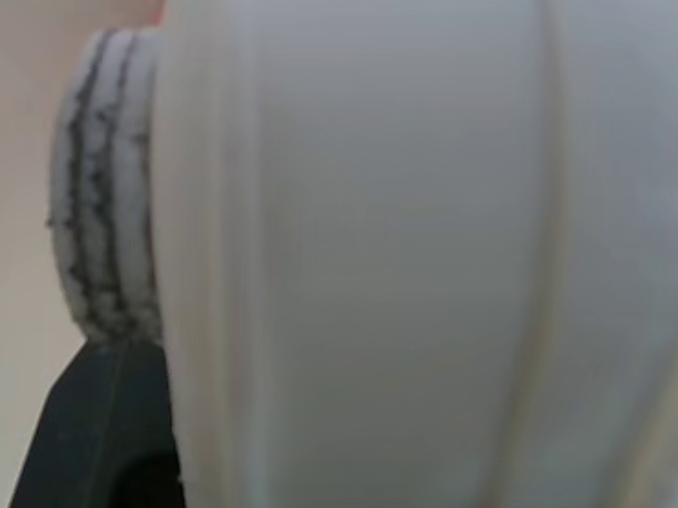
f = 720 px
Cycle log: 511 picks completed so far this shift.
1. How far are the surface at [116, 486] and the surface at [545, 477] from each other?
About 1.4 inches.
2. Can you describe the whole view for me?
A blurry, smooth whitish surface with a few faint vertical ridges or lines fills most of the frame. On the left there's a pale, rounded part with dark, ragged grooves, and a black part sits below it. The background at the far left is a plain beige.
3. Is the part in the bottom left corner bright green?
No, the part in the bottom left corner is black.
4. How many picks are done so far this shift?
511 picks
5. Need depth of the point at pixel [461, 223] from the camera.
It's 2.1 inches away.
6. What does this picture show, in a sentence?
A close-up, out-of-focus pale object blocking most of the view, with a grooved whitish part and a dark part at the left.
